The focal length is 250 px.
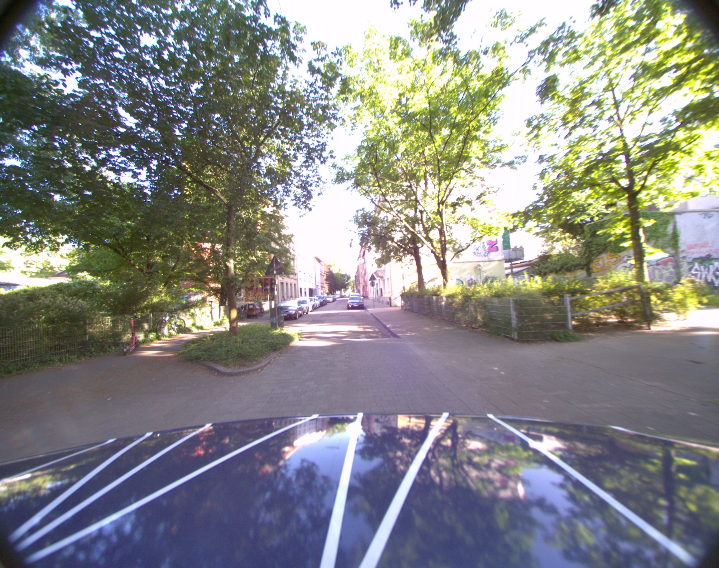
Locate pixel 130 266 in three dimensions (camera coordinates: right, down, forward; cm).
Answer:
(-1233, -108, 1352)

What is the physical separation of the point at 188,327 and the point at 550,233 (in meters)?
29.2

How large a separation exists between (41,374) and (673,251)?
2639cm

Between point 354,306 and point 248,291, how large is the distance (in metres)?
11.7

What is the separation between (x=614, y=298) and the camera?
7195mm

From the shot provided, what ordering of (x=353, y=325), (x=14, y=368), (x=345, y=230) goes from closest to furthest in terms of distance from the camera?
(x=14, y=368), (x=353, y=325), (x=345, y=230)

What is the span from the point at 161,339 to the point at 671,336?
17017 millimetres

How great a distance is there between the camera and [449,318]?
10.5 metres

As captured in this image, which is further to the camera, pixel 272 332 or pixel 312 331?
pixel 312 331

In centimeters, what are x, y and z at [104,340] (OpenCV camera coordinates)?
(-839, 174, 827)

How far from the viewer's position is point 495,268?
81.0ft

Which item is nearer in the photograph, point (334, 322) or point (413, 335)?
point (413, 335)

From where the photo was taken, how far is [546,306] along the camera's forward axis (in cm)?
664

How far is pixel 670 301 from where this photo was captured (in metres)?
8.07

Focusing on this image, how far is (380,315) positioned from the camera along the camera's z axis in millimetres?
18008

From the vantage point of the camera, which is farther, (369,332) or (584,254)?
(584,254)

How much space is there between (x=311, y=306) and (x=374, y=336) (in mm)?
15230

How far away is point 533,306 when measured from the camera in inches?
254

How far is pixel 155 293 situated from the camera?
11791 millimetres

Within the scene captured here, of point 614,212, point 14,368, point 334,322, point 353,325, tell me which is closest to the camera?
point 14,368

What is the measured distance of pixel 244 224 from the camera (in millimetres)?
9546

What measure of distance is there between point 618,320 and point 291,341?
33.3ft

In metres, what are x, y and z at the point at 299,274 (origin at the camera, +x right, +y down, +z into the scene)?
(-9.58, -1.94, 39.61)
